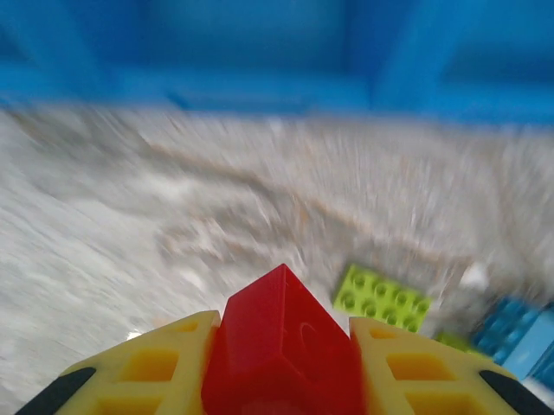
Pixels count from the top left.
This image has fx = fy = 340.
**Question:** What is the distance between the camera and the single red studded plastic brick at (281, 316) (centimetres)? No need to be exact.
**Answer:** Maybe 8 centimetres.

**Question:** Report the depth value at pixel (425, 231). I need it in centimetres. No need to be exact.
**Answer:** It's 24 centimetres away.

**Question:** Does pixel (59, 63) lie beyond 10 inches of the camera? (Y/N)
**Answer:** N.

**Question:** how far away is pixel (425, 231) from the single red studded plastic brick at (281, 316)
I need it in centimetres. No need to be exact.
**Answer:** Roughly 19 centimetres.

